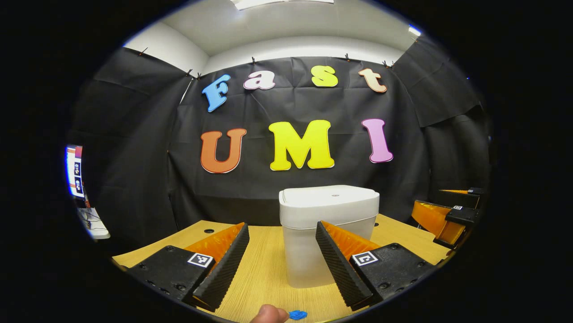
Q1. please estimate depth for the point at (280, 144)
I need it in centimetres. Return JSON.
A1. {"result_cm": 72.6}

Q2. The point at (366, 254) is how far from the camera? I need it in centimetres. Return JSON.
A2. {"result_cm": 6.5}

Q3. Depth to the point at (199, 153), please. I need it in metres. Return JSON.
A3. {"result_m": 0.752}

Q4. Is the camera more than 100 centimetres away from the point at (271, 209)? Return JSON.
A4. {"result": false}

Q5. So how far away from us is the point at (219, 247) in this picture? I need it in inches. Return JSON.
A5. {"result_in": 3.4}

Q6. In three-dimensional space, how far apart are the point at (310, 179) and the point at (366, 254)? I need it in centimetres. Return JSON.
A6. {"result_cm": 63.4}

